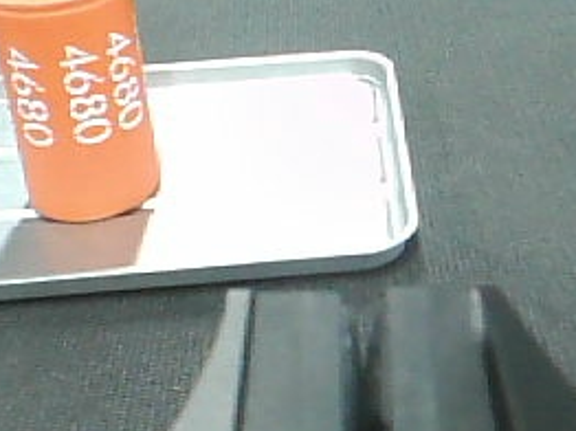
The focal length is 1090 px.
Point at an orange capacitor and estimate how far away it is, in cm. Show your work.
Pixel: (60, 9)
Endpoints: (10, 101), (143, 69)
Apparent size = √((143 - 10)² + (101 - 69)²) = 137 px
Real size ≈ 4.3 cm
Depth = focal length · real size / apparent size = 1090 · 4.3 / 137 = 34.2 cm
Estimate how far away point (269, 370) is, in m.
0.100
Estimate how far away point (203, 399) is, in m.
0.095
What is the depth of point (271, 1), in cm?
53.7
